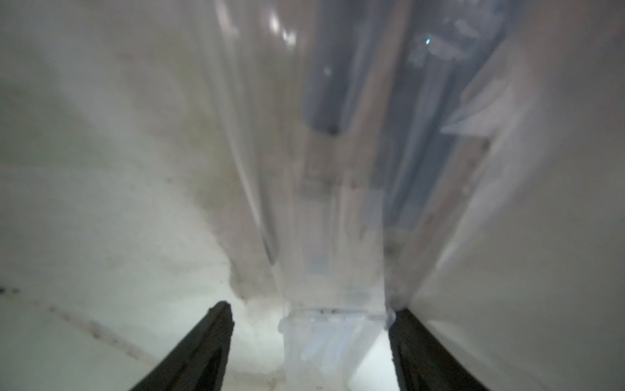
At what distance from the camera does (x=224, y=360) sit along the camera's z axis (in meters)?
0.090

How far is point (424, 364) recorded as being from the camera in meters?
0.067

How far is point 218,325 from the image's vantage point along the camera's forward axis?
0.083 metres

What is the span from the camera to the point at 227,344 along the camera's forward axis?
0.093 m

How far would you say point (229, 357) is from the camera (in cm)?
16.7

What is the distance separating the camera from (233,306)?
0.132 metres

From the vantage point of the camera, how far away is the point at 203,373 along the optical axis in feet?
0.241

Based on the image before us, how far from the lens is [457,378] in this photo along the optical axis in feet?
0.193

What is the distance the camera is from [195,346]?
0.069 metres
